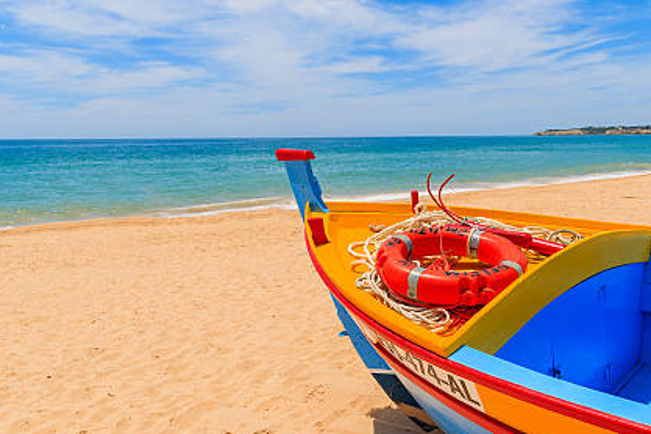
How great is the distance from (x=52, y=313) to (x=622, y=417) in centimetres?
692

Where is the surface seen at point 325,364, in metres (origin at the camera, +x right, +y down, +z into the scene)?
(0.01, 1.38, 4.86)

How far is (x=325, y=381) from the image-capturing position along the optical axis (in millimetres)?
4519

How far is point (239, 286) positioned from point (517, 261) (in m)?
5.36

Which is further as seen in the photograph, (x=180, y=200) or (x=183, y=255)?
(x=180, y=200)

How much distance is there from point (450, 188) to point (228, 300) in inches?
689

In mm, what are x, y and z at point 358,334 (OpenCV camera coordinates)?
(208, 735, 3225)

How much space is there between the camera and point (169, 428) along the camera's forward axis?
13.1 ft

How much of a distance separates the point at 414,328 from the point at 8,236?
13459 mm

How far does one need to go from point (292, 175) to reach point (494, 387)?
10.3 feet

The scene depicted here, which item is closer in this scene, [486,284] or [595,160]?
[486,284]

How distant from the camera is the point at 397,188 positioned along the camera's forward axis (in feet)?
78.1

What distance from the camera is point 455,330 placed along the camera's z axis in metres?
2.47

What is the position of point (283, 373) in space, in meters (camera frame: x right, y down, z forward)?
(-0.37, 1.41, 4.71)

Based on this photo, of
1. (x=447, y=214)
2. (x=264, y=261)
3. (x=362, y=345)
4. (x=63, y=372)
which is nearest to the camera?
(x=362, y=345)

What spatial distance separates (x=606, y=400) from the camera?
5.60 feet

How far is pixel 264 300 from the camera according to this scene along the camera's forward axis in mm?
6927

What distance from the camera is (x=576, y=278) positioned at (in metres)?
2.90

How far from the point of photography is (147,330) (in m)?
6.08

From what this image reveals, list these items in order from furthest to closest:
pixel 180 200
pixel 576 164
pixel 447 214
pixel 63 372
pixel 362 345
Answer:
pixel 576 164 > pixel 180 200 > pixel 63 372 > pixel 447 214 > pixel 362 345

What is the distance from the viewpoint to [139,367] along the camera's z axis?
510 cm

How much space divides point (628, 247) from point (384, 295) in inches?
71.0

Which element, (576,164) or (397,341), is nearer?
(397,341)
